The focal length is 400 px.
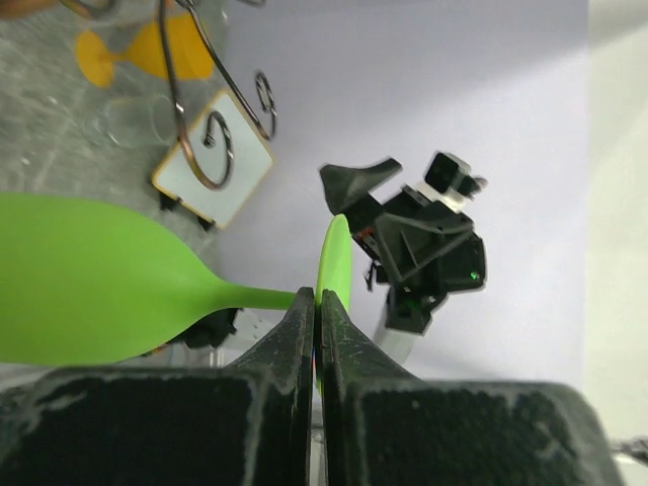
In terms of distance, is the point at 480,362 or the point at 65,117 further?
the point at 480,362

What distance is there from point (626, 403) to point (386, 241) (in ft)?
3.02

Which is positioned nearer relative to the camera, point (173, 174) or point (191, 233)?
point (173, 174)

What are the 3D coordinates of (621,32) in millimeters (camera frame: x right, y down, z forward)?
(686, -489, 904)

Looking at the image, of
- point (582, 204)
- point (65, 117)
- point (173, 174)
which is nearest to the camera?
point (65, 117)

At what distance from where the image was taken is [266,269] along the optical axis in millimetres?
983

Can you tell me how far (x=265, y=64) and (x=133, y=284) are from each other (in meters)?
0.99

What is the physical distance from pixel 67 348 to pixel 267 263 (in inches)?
32.43

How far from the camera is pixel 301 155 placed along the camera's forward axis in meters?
0.98

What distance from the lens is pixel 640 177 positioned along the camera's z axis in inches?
35.68

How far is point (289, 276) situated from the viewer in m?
0.97

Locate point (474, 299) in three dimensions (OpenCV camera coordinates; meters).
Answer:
(0.356, 0.126, 0.929)

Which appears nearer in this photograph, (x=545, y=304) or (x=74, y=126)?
(x=74, y=126)

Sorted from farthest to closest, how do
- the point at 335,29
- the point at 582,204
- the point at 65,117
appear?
the point at 335,29, the point at 582,204, the point at 65,117

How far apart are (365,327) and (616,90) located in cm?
80.4

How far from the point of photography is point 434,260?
49.0 centimetres

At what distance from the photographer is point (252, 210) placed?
1.00 metres

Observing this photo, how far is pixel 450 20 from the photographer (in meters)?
0.95

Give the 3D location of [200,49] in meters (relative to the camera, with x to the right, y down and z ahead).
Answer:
(-0.178, -0.287, 0.575)

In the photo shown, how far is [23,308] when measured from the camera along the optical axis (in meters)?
0.15

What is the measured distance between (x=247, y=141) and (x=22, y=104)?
1.349ft

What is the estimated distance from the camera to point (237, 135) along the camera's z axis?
0.78 meters

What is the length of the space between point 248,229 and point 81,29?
0.54 meters
